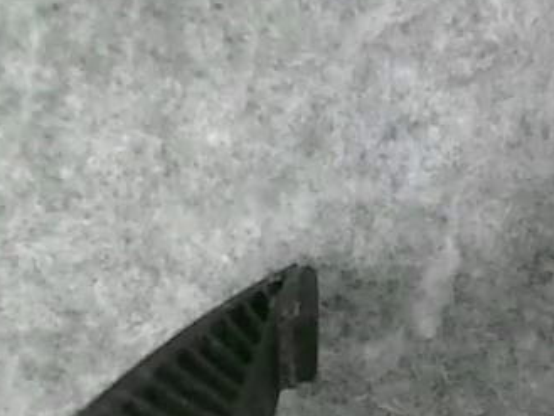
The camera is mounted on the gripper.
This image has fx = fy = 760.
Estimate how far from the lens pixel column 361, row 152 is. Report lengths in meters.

0.123 meters.

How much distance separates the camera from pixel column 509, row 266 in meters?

0.127 meters.

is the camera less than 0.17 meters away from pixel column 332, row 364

Yes.

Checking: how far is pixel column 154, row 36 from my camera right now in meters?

0.119 meters.

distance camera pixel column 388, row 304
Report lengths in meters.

0.127 meters.

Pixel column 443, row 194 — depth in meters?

0.125 meters.

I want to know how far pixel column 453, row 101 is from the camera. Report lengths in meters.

0.123 meters.

